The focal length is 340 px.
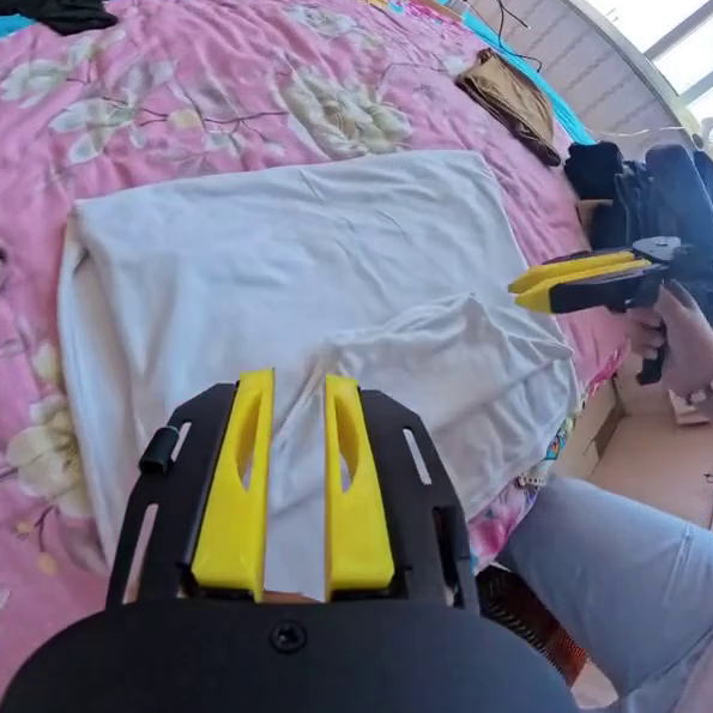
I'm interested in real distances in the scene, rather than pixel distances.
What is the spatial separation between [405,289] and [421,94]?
43.4cm

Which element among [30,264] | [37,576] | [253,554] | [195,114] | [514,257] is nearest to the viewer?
[253,554]

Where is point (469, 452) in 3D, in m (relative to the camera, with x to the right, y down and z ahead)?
(0.124, 0.101, 0.350)

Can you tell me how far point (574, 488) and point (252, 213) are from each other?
645mm

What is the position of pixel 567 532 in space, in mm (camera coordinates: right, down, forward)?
(364, 282, 465)

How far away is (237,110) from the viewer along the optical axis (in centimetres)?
33.9

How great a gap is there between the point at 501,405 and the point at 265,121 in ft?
1.450

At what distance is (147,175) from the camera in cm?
26.8

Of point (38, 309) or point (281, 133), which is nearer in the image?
point (38, 309)

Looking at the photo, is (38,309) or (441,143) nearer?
(38,309)

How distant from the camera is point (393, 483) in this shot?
0.081 metres

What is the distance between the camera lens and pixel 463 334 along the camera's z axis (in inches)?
14.72

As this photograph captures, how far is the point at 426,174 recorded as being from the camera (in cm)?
42.8

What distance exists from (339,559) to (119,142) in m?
0.417

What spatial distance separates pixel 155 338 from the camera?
0.235 meters

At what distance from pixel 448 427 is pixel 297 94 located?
18.41 inches

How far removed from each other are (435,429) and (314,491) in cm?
13.6

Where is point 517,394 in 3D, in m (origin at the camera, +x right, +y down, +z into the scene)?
(0.199, 0.045, 0.395)

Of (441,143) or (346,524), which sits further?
(441,143)

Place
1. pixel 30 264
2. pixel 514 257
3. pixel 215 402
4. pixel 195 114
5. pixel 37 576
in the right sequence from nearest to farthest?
pixel 215 402 → pixel 37 576 → pixel 30 264 → pixel 195 114 → pixel 514 257

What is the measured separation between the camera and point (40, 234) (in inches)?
8.00

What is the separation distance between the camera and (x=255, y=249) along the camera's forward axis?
0.298m

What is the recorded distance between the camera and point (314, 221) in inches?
13.18
